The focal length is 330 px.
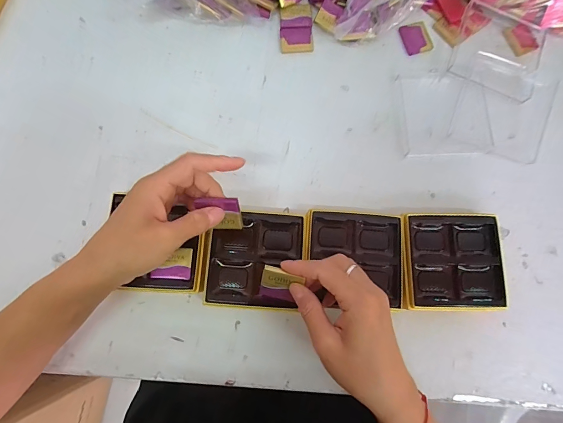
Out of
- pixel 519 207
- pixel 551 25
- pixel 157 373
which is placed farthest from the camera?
pixel 551 25

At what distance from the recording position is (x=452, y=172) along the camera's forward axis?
38.9cm

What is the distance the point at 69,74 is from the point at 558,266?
1.972 ft

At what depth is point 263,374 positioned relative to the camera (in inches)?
13.35

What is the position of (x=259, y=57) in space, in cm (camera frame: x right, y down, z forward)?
(-2.7, -18.9, 41.1)

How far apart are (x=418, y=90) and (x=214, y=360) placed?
0.382 metres

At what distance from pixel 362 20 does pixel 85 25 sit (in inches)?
13.40

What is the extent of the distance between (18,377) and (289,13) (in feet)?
1.541

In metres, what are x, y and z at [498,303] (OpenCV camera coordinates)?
(0.217, 0.093, 0.335)

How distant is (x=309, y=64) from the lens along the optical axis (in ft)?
1.350

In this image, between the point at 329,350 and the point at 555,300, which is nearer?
the point at 329,350

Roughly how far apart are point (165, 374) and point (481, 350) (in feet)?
1.071

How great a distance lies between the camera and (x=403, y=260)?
33.6 centimetres

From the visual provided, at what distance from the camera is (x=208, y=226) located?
279 millimetres

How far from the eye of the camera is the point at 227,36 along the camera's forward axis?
1.364 feet

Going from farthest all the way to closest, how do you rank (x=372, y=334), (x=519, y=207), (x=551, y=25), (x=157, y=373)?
1. (x=551, y=25)
2. (x=519, y=207)
3. (x=157, y=373)
4. (x=372, y=334)

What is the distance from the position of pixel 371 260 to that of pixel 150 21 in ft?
1.301

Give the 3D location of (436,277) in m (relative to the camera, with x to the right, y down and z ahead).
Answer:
(0.157, 0.067, 0.338)

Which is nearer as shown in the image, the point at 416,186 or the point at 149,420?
the point at 416,186

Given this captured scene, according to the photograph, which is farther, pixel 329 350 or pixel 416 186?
pixel 416 186

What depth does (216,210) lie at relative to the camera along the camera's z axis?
0.287 m

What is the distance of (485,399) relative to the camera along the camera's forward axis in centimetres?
33.5

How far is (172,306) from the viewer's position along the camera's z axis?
34.9cm
